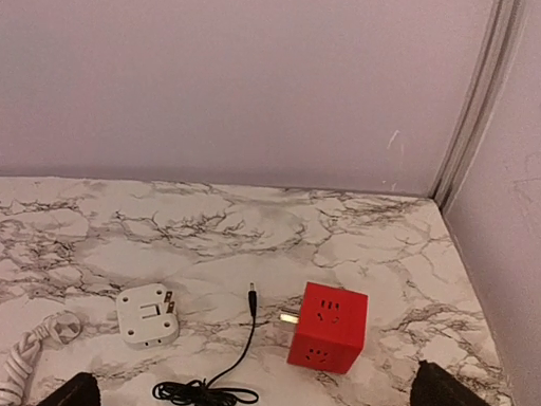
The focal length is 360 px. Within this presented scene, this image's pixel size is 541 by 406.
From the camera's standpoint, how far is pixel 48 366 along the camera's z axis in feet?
0.930

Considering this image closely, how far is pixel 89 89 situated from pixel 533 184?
0.576 metres

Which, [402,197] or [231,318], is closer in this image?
[231,318]

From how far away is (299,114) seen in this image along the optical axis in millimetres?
476

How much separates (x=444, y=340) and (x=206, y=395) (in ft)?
0.837

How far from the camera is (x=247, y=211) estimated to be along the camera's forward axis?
0.482 meters

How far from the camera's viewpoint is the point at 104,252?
40.3cm

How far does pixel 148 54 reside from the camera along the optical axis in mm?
411

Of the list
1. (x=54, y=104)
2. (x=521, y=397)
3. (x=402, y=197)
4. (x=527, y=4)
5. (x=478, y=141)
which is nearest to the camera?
(x=521, y=397)

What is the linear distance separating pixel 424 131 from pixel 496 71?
0.140 meters

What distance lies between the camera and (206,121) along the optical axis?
47.8 cm

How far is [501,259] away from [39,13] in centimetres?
67.3

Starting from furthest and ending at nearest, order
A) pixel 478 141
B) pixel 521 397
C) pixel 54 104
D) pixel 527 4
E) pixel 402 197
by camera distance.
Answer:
pixel 402 197
pixel 478 141
pixel 54 104
pixel 527 4
pixel 521 397

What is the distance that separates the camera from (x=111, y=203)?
0.469 m

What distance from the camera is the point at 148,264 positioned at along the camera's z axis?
396 millimetres

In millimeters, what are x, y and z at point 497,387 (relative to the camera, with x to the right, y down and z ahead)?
(244, 193, 303)

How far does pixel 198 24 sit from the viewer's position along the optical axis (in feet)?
1.285

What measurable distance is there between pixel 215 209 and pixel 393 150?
271 millimetres

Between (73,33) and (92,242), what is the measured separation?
0.269 meters

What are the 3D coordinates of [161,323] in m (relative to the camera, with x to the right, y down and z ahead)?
(-0.104, 0.114, 0.325)

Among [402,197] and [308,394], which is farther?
[402,197]

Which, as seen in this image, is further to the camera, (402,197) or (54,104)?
(402,197)

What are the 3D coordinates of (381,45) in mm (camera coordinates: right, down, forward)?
(141, -196, 415)
